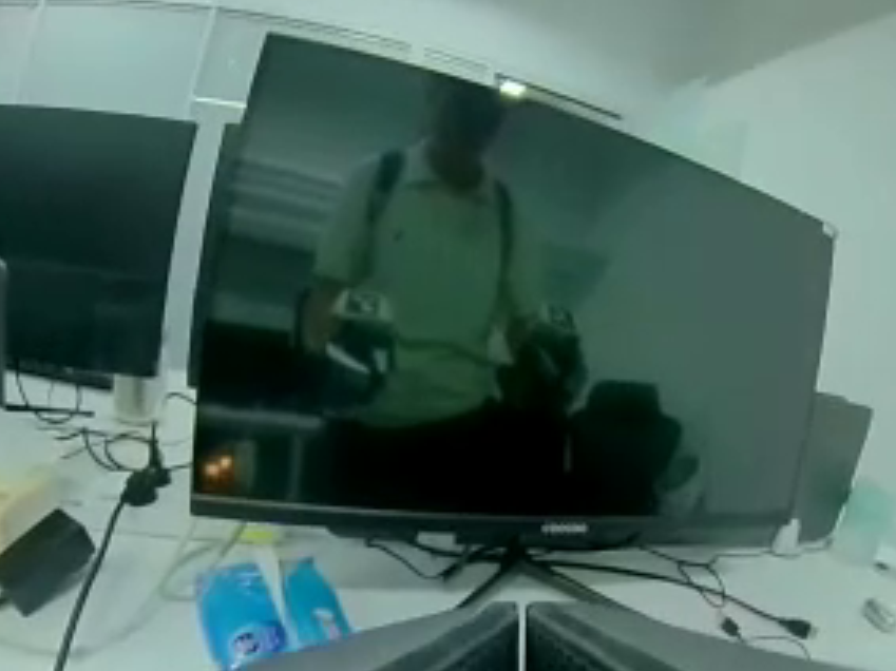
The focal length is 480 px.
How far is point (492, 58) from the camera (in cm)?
263.1
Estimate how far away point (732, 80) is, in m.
2.321
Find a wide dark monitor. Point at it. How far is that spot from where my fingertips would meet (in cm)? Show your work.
Where the fingertips would meet: pixel (543, 587), depth ≈ 11.0 cm
Wide dark monitor: pixel (603, 321), depth ≈ 39.9 cm
Forward = object depth − fingertip depth = 39.9 − 11.0 = 28.9 cm
Right of the fingertips ≈ 7.1 cm
Down from the fingertips ≈ -9.3 cm
Total distance = √(forward² + right² + down²) = √(28.9² + 7.1² + (-9.3)²) = 31.2 cm
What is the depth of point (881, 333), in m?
1.431
